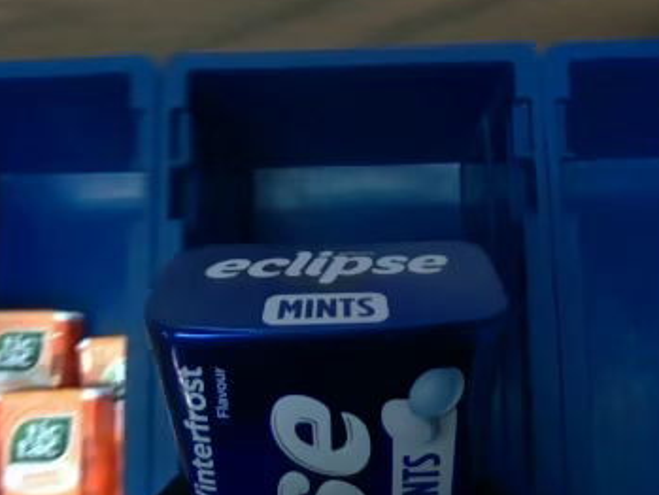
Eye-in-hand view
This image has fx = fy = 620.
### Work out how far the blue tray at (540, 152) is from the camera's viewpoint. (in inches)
around 6.2 inches

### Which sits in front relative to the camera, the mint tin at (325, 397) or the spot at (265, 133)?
the mint tin at (325, 397)

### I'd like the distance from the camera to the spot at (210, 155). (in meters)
around 0.192 meters

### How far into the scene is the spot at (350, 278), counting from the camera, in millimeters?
around 67 millimeters

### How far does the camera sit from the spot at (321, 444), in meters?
around 0.063 meters

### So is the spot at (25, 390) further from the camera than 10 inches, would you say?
no

